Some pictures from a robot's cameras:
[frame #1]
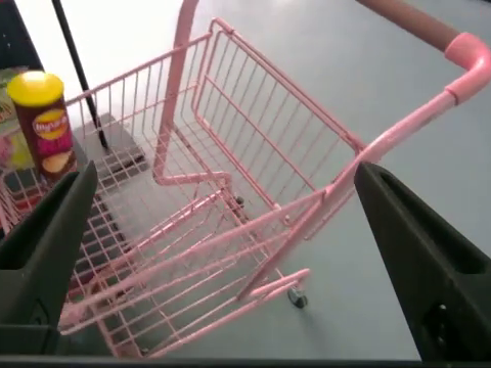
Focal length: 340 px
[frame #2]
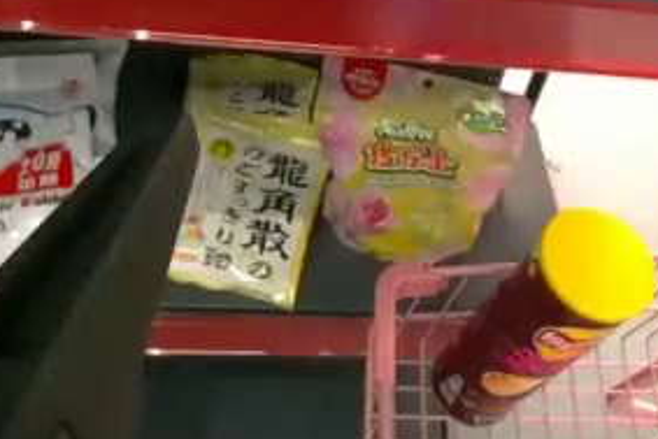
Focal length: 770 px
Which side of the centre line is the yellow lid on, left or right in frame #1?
Left
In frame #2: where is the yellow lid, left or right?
Right
